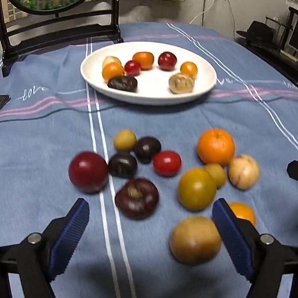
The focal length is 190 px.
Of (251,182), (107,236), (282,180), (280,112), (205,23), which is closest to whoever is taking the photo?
(107,236)

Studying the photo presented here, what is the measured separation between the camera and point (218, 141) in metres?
0.204

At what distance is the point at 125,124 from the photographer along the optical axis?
26.3 cm

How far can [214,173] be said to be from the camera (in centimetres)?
19.1

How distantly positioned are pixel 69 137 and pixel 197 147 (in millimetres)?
167

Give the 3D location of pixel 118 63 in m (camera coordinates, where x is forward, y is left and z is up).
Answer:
(0.306, 0.052, 0.148)

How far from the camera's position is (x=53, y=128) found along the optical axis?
0.818ft

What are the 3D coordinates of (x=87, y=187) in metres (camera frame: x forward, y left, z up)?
(0.178, 0.061, -0.037)

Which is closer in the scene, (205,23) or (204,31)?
(204,31)

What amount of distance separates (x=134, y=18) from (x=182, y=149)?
112.8 centimetres

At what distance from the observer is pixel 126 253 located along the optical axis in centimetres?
15.3

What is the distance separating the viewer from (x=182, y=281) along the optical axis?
13.6 cm

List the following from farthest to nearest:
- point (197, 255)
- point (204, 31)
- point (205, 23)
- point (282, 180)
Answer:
1. point (205, 23)
2. point (204, 31)
3. point (282, 180)
4. point (197, 255)

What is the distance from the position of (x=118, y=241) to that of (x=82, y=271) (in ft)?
0.152

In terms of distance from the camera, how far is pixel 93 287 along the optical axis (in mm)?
128

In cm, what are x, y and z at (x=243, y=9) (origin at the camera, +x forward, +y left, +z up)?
(102.6, -71.3, 105.4)

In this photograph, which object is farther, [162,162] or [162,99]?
[162,99]

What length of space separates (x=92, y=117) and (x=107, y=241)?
177 millimetres

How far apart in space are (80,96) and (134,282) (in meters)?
0.288

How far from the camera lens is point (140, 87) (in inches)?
12.59

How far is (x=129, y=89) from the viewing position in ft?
0.922

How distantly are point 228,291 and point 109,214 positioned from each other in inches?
5.42
